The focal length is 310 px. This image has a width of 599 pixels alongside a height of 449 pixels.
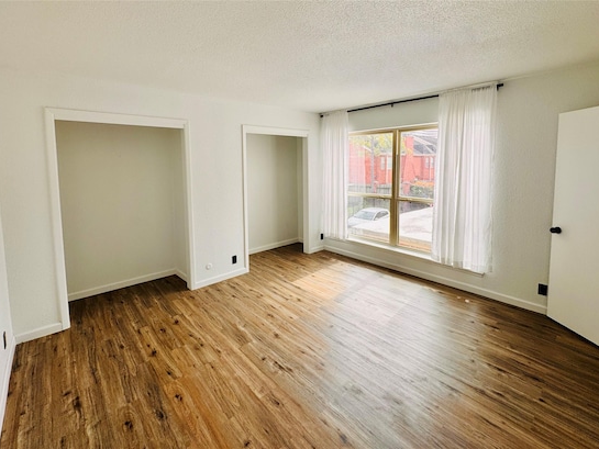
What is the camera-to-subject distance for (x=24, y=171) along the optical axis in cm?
275

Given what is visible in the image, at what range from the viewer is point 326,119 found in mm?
5238

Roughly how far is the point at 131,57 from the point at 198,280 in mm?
2604

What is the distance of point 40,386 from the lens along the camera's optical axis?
2271mm

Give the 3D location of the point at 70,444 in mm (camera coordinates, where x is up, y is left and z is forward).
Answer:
(-1268, 1320, 1797)

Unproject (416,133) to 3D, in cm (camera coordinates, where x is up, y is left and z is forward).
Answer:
(125, -159, 430)

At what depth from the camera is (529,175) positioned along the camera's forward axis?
3281 mm

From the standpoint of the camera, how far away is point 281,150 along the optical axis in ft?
19.7

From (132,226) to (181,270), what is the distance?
0.89 metres

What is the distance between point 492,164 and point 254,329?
3.14m

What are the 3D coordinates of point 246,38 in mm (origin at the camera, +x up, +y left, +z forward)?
(1283, 365, 2158)

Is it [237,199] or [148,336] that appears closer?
[148,336]

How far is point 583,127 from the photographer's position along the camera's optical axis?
2760 millimetres

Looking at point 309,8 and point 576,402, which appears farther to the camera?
point 576,402

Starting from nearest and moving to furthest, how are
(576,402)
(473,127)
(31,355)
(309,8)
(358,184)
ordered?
1. (309,8)
2. (576,402)
3. (31,355)
4. (473,127)
5. (358,184)

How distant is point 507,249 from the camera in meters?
3.52

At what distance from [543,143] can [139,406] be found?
4202mm

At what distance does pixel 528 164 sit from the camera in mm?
3275

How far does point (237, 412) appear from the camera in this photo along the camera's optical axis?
2.04 meters

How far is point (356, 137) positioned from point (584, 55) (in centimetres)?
284

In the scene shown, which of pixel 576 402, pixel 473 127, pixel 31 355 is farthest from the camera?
pixel 473 127

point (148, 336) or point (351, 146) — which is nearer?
point (148, 336)

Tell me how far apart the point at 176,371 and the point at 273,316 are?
113 cm
